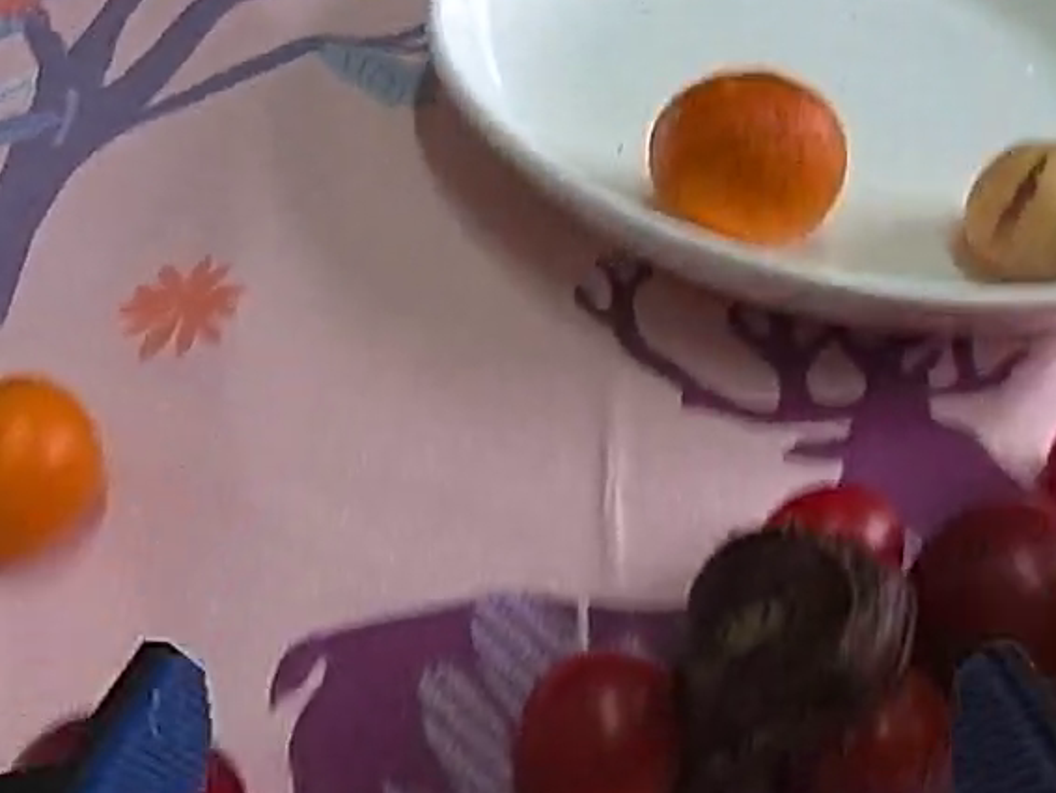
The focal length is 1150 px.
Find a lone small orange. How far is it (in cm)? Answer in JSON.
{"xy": [12, 467], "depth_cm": 21.1}
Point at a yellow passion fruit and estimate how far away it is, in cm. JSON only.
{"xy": [1038, 211], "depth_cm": 25.9}
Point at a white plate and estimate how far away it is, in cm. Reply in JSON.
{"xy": [894, 15], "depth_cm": 38.2}
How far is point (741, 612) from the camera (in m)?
0.182
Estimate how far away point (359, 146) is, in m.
0.321
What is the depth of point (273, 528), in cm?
23.3
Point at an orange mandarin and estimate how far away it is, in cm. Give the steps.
Pixel: (749, 155)
Endpoints: (652, 134), (846, 176)
Size in the image = sqrt((846 - 652)^2 + (176 - 134)^2) = 198 px
Physical size ≈ 4.6 cm
Depth = focal length * physical size / size in the image = 1150 * 4.6 / 198 = 26.7 cm
